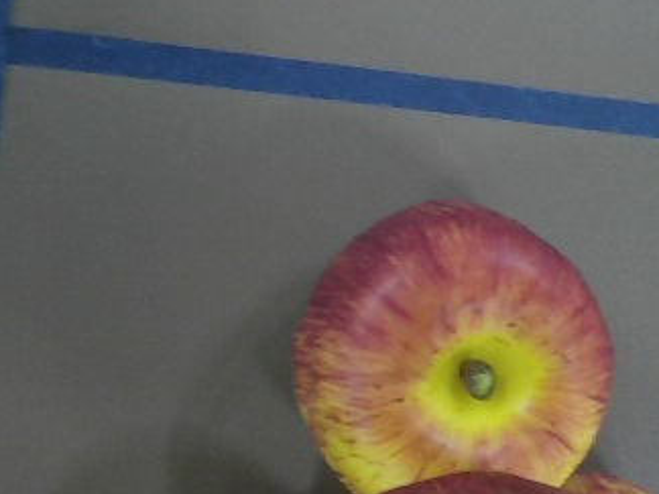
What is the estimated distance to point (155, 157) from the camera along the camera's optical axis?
0.250 metres

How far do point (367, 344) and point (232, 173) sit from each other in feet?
0.237

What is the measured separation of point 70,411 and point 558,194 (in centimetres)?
14.0

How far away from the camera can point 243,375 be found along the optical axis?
253 mm

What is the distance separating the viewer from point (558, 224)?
253 mm

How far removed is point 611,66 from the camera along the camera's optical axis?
0.252m

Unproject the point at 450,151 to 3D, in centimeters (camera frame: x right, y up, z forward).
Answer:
(3.2, 2.6, 25.0)

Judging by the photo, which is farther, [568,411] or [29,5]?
[29,5]

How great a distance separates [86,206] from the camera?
0.250m

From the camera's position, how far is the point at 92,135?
24.8cm

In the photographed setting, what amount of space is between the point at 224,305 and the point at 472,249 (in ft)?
0.255

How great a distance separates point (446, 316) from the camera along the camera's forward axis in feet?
0.647

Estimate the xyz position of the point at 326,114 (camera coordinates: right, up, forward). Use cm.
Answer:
(-0.1, 3.5, 25.0)

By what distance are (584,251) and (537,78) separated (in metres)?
0.049

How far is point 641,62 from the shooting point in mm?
252

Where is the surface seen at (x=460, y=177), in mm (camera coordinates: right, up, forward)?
(35, 18, 250)

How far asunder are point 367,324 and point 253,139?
0.072m

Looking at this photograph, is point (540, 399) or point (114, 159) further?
point (114, 159)

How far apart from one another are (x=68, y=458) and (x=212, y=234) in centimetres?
6.7

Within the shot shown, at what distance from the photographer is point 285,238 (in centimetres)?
25.1

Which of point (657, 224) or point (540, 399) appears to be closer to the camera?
point (540, 399)
